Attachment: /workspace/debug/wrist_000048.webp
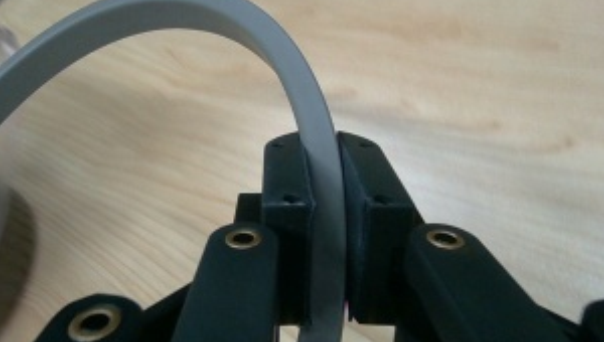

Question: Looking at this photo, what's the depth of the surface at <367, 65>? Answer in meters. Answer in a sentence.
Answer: Looking through the camera, the surface at <367, 65> is about 0.281 m away.

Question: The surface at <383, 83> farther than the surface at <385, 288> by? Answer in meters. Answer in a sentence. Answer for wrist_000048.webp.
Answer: The depth gap between the surface at <385, 288> and the farther surface at <383, 83> is 0.189 m.

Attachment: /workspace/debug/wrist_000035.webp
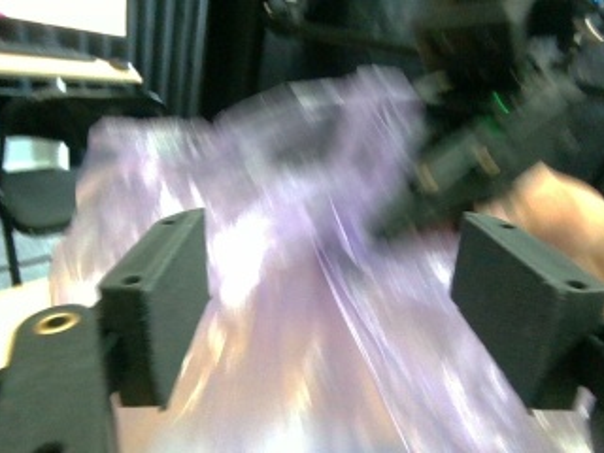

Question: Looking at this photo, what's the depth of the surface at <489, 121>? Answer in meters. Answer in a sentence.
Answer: The surface at <489, 121> has a depth from the camera of 0.165 m.

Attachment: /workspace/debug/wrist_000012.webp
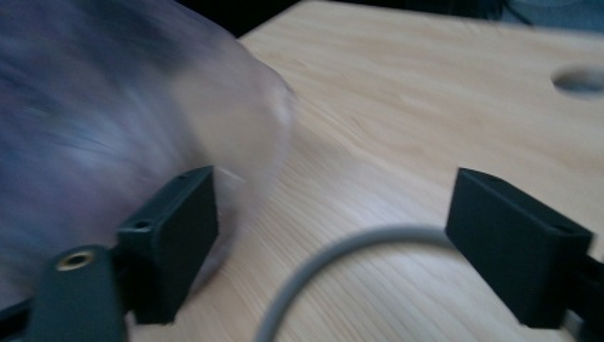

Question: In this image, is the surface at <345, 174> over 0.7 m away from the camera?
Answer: No.

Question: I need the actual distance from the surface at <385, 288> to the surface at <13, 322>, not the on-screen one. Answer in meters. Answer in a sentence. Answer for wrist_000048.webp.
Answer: Taking depth into account, the surface at <385, 288> and the surface at <13, 322> are 0.290 m apart.

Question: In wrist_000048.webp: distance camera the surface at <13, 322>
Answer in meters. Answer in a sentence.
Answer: In camera coordinates, the surface at <13, 322> has a depth of 0.274 m.

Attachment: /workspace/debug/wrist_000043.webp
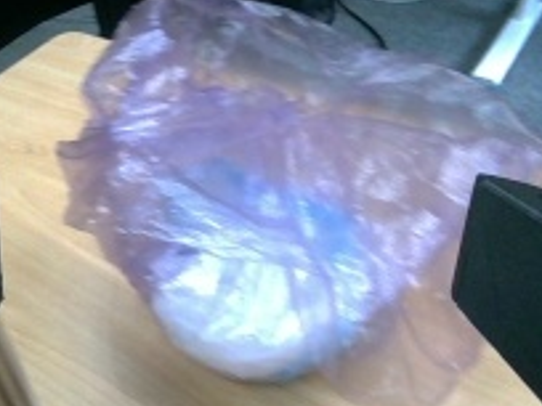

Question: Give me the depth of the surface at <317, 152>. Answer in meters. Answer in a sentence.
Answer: In this image, the depth of the surface at <317, 152> is roughly 0.369 m.

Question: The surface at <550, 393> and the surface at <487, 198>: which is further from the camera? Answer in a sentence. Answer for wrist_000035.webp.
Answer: Depth comparison of the surface at <550, 393> and the surface at <487, 198>: the farther is the surface at <487, 198>.

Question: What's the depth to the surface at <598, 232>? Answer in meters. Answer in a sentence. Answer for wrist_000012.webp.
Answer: The depth of the surface at <598, 232> is 0.210 m.

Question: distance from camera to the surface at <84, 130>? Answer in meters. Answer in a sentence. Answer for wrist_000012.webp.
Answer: The range from the camera to the surface at <84, 130> is 0.192 m.

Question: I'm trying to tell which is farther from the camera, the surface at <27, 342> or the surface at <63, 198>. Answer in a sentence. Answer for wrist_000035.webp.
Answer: Between the surface at <27, 342> and the surface at <63, 198>, the object deeper in the scene is the surface at <63, 198>.

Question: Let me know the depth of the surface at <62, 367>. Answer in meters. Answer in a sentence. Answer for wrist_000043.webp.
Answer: The depth of the surface at <62, 367> is 0.376 m.

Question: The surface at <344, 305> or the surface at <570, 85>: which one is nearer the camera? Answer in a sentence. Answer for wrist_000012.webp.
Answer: Between the surface at <344, 305> and the surface at <570, 85>, the one closer to the camera is the surface at <344, 305>.

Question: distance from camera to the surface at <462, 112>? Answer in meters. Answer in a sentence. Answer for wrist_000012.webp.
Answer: Judging by eye, the surface at <462, 112> is 0.322 m from the camera.

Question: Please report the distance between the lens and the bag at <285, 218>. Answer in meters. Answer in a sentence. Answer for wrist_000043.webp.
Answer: The z-distance from the camera to the bag at <285, 218> is 0.320 m.

